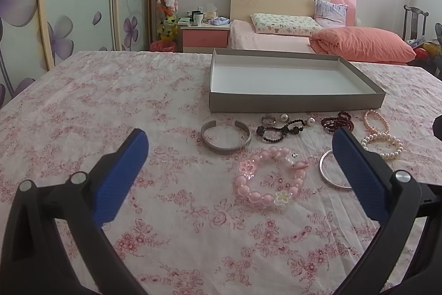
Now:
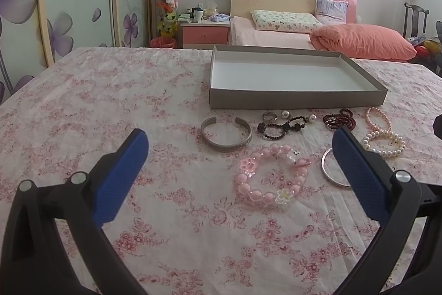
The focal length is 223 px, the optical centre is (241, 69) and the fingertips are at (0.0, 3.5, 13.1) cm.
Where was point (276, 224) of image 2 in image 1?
[274, 225]
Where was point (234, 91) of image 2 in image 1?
[233, 95]
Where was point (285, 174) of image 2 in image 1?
[284, 176]
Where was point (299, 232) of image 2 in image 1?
[297, 233]
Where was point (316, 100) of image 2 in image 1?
[315, 103]
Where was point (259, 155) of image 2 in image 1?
[258, 157]
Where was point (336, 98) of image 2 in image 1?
[335, 101]
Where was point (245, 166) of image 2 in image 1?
[245, 168]
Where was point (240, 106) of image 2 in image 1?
[239, 109]
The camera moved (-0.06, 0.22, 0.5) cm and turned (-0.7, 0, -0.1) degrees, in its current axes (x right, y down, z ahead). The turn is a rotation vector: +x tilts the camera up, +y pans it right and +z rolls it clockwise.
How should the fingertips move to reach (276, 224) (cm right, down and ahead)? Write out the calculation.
Same point in image 1: (274, 225)
Lens distortion: too large to triangulate
Depth by eye ≈ 16.6 cm
Right of the camera ≈ 3.2 cm
Down from the camera ≈ 14.2 cm
Offset = (right, down, depth) − fingertips = (3.2, 14.2, 16.6) − (0.0, 3.5, 13.1) = (3.2, 10.7, 3.5) cm
Between the fingers? no
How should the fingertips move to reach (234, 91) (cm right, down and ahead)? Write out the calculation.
Same point in image 1: (233, 95)
Lens distortion: small
Without the rotation = (233, 95) rotated by (0.7, 0, 0.1) degrees = (233, 92)
Shift in x = 233 − 234 = -1 px, too small to triangulate
Depth by eye ≈ 32.2 cm
Right of the camera ≈ -1.1 cm
Down from the camera ≈ 3.3 cm
Offset = (right, down, depth) − fingertips = (-1.1, 3.3, 32.2) − (0.0, 3.5, 13.1) = (-1.1, -0.2, 19.1) cm
Between the fingers? no
